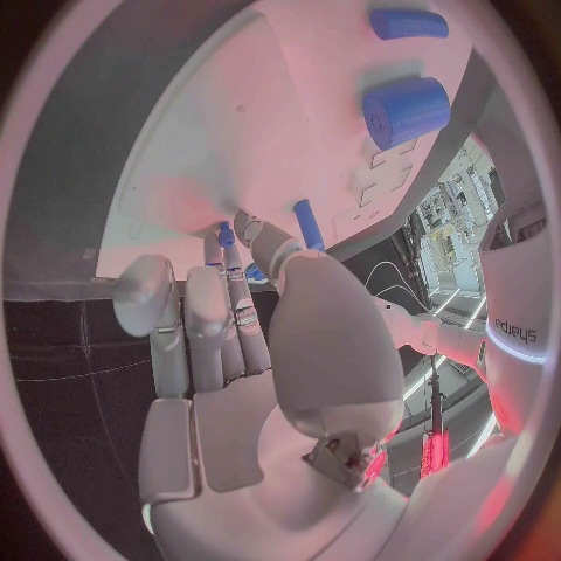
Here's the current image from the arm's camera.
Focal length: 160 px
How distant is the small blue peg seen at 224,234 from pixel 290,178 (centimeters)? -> 6.7 centimeters
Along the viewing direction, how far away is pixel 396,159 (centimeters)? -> 11.3 centimeters
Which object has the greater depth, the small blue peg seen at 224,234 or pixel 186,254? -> Pixel 186,254
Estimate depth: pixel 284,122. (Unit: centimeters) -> 7.6 centimeters
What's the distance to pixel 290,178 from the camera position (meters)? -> 0.121 meters
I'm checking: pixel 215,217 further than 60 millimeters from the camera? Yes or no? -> Yes
